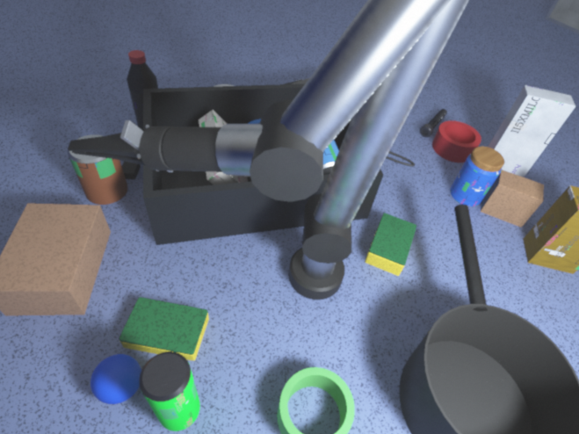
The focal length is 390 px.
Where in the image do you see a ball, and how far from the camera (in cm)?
[115,379], 49.4 cm

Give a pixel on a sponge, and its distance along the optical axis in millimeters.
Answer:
[164,328], 571 millimeters

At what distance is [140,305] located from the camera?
59.1 cm

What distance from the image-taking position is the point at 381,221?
72.7 centimetres

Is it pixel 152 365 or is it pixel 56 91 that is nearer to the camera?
pixel 152 365

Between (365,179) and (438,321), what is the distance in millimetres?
220

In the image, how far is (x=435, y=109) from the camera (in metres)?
1.068

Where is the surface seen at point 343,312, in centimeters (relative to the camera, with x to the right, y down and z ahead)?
(9.0, 15.6, 64.2)

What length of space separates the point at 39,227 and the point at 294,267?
39.4cm

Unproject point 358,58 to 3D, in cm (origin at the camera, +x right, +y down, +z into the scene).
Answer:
(5.8, -13.4, 32.9)

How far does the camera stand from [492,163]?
0.747 meters

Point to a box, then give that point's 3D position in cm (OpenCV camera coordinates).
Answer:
(49,261), at (-34.0, 6.3, 57.7)

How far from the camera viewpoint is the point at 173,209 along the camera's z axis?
2.096ft

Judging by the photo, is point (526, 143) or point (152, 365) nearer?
point (152, 365)

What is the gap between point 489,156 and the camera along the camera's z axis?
76.1cm

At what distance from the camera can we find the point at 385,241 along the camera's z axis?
2.287 feet

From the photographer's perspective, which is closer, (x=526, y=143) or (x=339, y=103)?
(x=339, y=103)

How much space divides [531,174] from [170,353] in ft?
2.940

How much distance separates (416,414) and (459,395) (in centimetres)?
10.4

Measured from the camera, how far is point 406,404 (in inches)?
20.96
